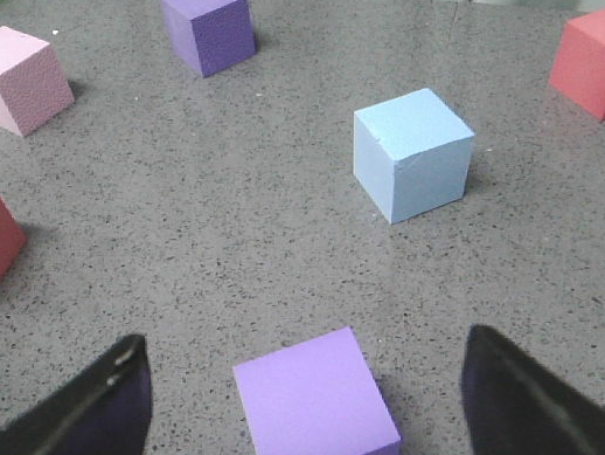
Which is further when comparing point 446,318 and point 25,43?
point 25,43

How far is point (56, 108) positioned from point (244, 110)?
0.166 meters

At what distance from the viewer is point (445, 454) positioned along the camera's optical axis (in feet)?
0.992

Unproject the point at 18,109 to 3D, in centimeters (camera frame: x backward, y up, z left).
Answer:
(-47.9, 9.8, 23.5)

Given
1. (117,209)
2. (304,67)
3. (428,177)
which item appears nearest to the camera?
(428,177)

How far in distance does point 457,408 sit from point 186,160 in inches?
10.91

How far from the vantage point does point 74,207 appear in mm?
437

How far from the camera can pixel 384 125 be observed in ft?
1.266

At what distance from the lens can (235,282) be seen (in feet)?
1.256

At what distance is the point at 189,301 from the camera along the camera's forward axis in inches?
14.77

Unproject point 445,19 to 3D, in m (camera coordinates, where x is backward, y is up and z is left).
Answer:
(-0.581, 0.211, -0.145)

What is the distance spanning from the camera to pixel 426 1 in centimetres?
60.5

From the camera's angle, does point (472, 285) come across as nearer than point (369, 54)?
Yes

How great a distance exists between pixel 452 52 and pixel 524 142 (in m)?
0.135

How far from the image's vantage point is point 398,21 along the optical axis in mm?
583

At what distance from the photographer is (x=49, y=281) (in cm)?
39.2

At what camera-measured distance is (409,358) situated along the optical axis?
13.35 inches

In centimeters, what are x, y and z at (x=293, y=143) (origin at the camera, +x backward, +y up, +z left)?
(-47.1, 6.9, 0.7)

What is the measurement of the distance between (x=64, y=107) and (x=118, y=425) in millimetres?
483

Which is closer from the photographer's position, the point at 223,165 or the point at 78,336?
the point at 78,336

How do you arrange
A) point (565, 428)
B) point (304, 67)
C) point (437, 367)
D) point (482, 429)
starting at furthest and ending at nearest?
point (304, 67) > point (437, 367) > point (482, 429) > point (565, 428)

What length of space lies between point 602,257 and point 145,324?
29.8 cm

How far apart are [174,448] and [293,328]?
95 millimetres
